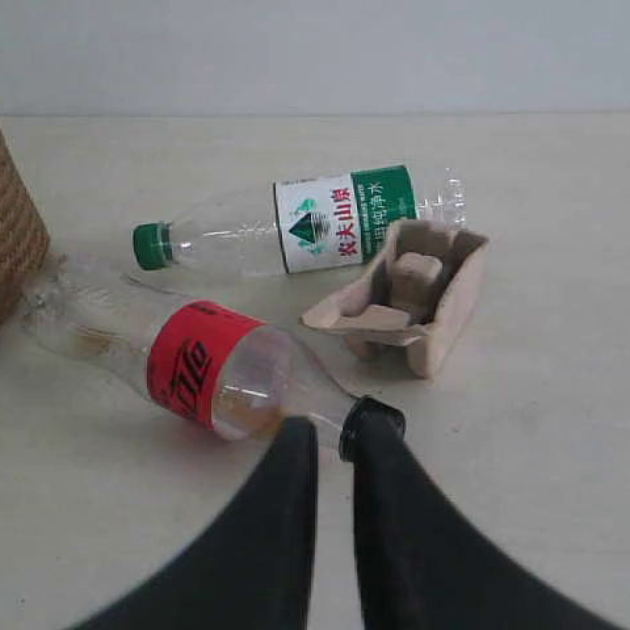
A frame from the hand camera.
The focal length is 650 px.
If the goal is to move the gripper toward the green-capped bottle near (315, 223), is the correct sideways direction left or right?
left
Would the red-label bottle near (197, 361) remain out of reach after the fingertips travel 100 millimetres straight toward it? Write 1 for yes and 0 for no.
1
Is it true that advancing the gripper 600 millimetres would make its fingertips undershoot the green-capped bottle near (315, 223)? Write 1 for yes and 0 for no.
0
